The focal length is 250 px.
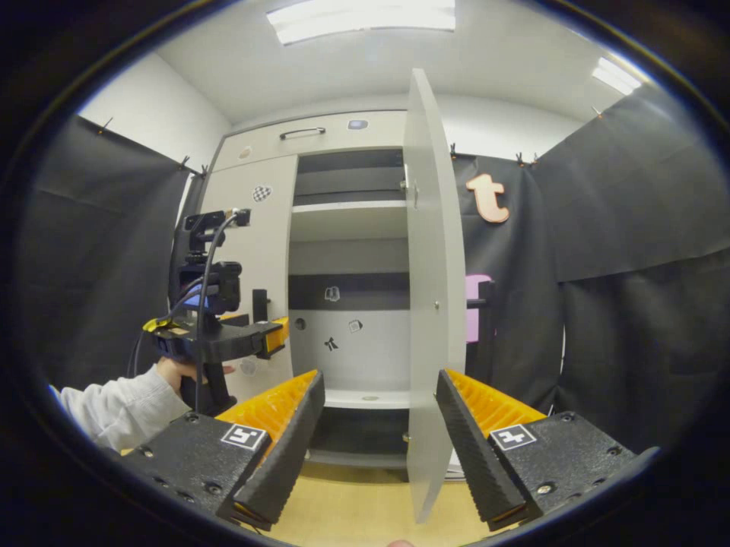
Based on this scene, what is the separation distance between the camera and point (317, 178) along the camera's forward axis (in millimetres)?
617

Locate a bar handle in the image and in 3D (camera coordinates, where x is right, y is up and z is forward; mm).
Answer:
[304,131], at (-155, 401, 496)

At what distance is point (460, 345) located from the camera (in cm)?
16.0

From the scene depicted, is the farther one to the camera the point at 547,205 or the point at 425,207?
the point at 547,205

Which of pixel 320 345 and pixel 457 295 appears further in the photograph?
pixel 320 345

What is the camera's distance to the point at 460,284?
16.7 cm

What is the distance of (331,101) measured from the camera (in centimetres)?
121.5

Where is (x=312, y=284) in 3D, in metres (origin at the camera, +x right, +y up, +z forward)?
(-0.169, -0.040, 0.766)

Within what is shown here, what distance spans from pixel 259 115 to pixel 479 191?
1.569 meters

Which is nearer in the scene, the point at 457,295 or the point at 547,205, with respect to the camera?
the point at 457,295

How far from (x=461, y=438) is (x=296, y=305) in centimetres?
73.9

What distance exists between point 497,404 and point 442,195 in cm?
16.6

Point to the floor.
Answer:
(362,509)

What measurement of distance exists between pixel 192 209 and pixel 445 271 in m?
1.315

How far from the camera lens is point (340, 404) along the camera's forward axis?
40.9 cm

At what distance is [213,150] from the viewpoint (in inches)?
44.11

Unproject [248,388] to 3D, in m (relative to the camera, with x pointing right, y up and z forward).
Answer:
(-0.255, -0.277, 0.426)

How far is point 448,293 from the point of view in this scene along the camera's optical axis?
16.7 cm

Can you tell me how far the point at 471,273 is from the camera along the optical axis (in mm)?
944
